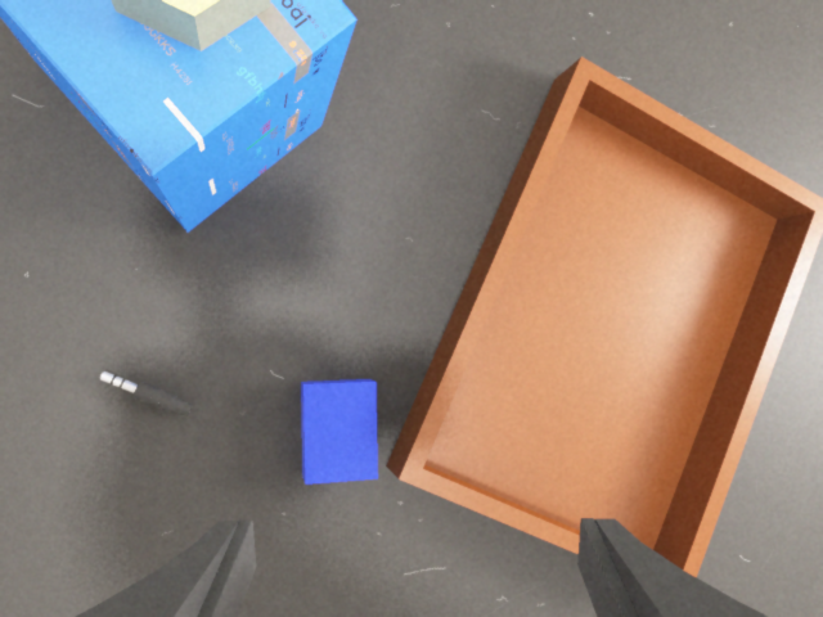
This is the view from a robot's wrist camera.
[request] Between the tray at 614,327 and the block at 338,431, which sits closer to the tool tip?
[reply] block
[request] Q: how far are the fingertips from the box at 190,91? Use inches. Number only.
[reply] 5.0
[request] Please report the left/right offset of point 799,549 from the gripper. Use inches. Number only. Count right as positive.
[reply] 7.3
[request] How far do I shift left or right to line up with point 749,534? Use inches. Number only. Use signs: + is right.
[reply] 6.3
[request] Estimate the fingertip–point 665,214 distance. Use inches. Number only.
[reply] 9.8
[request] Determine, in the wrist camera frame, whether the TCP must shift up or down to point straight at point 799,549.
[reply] down
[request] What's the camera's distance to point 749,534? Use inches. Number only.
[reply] 12.7
